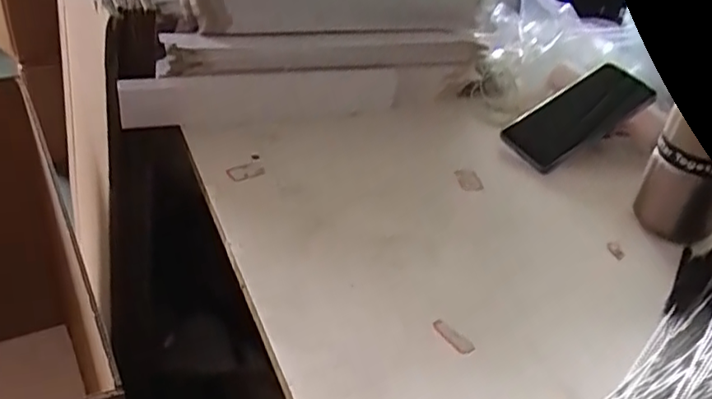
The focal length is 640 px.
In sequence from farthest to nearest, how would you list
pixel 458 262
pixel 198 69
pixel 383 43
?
1. pixel 383 43
2. pixel 198 69
3. pixel 458 262

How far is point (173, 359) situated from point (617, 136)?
75.1 centimetres

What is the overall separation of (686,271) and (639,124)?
187mm

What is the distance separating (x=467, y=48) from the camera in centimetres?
76.6

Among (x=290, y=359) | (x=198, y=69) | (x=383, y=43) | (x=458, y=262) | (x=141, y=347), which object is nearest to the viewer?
(x=290, y=359)

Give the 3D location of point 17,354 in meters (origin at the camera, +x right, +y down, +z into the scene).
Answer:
(-0.606, 0.279, 1.139)

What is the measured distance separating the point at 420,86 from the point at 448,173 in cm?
14.7

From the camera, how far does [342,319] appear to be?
19.44 inches

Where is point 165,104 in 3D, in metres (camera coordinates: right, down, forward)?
(-0.187, -0.094, 0.624)

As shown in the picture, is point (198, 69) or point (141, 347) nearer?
point (198, 69)

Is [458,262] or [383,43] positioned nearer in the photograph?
[458,262]

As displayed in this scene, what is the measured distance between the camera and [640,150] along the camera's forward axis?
676 mm

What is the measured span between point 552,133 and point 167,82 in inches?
15.94

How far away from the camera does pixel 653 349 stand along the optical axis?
1.610 ft

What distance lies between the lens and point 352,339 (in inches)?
19.19

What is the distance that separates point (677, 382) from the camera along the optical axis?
41.7 cm

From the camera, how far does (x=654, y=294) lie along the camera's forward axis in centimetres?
55.8

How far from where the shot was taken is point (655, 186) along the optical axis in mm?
598

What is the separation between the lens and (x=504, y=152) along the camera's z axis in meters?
0.694

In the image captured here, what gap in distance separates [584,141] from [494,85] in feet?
0.481

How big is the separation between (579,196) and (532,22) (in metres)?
0.265

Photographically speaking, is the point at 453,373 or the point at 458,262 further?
the point at 458,262

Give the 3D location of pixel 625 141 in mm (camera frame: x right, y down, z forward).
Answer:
(281, -60, 682)
